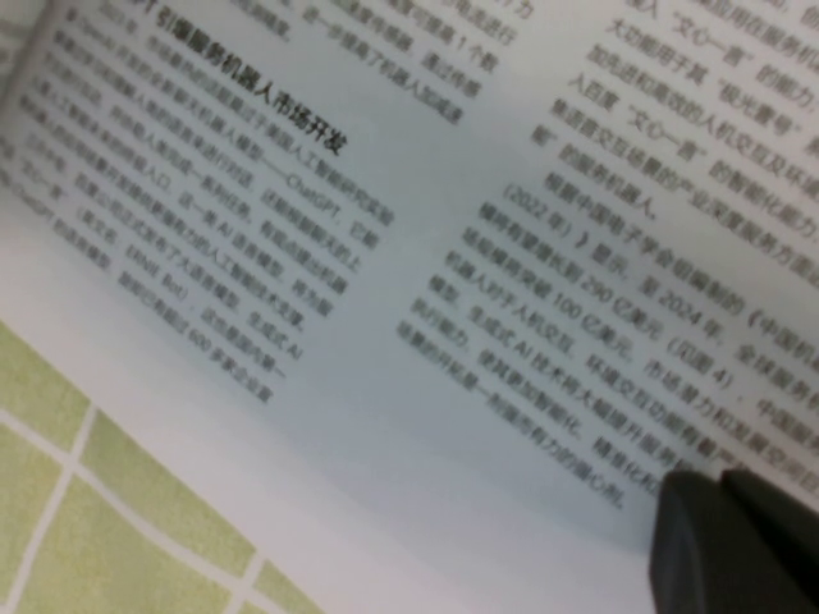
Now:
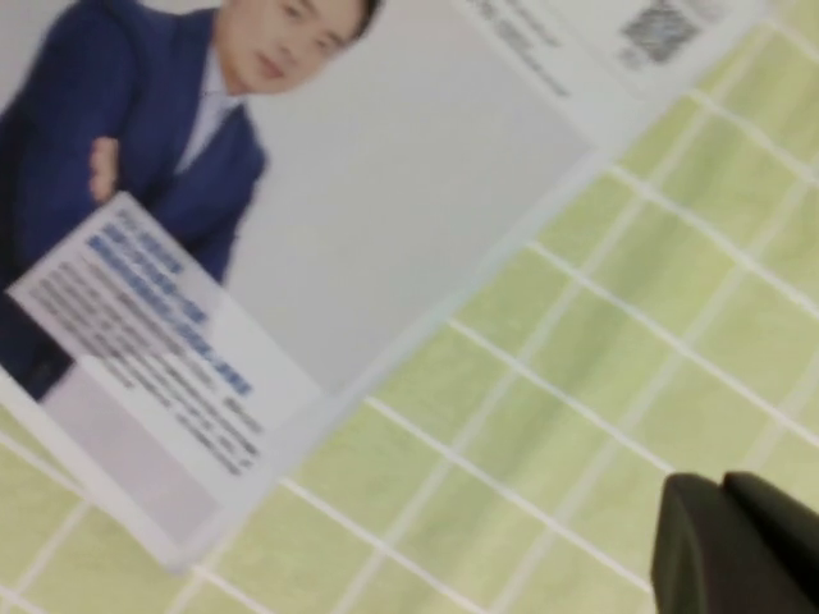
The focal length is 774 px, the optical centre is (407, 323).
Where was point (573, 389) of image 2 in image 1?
out of view
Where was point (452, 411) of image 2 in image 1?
out of view
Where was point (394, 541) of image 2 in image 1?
out of view
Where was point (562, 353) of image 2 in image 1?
out of view
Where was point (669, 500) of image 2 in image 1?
on the gripper
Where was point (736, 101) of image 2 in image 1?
out of view
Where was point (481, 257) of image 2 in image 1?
out of view
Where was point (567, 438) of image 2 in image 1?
out of view
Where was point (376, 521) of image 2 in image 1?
out of view
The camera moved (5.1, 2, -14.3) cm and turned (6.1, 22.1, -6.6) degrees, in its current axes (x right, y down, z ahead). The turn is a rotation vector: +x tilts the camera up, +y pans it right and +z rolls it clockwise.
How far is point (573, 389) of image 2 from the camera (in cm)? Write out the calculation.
Match in image 1: out of view, so can't triangulate
Estimated depth ≈ 28.8 cm
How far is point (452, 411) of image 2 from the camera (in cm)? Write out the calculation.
Match in image 1: out of view, so can't triangulate
Estimated depth ≈ 28.4 cm
